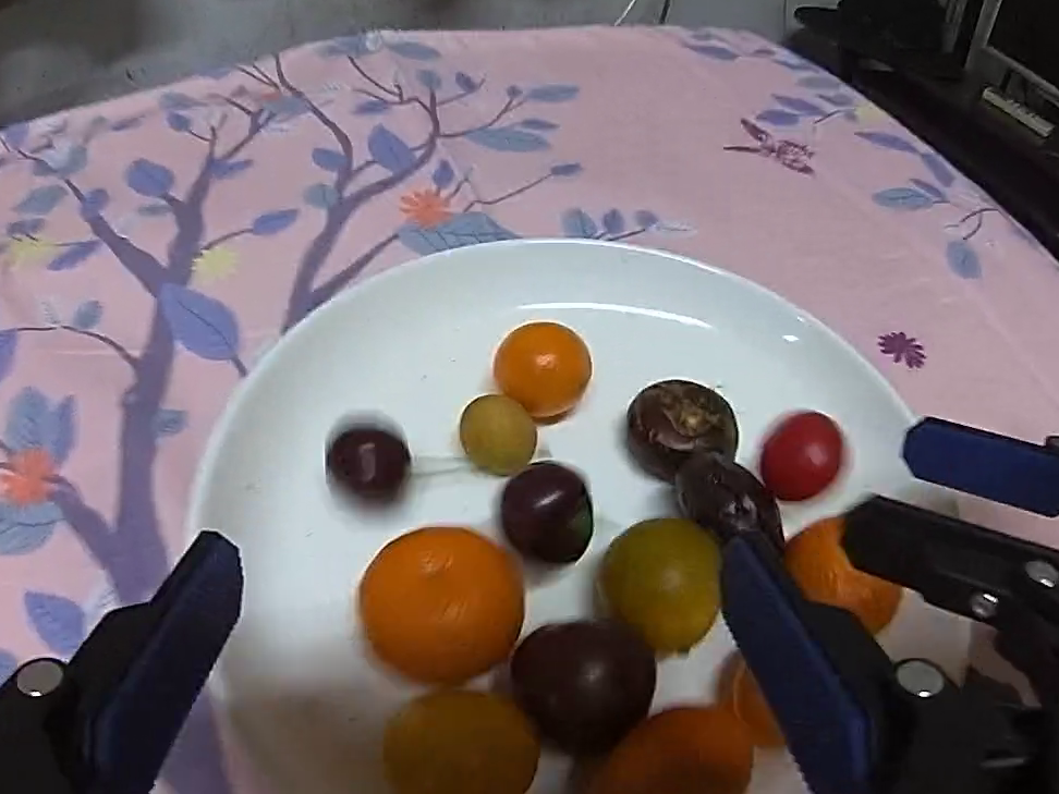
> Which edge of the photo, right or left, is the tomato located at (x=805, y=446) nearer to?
Right
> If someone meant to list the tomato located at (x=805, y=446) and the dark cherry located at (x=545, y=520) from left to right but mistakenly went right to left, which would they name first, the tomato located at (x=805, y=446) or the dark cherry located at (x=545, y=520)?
The tomato
